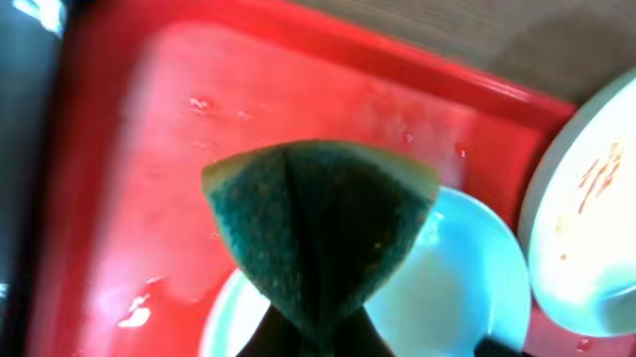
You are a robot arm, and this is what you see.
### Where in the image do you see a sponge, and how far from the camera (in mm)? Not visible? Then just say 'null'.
(x=318, y=228), 70 millimeters

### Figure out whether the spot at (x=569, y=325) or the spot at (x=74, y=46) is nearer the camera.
spot at (x=74, y=46)

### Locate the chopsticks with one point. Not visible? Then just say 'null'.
null

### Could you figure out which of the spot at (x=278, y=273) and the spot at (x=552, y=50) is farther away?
spot at (x=552, y=50)

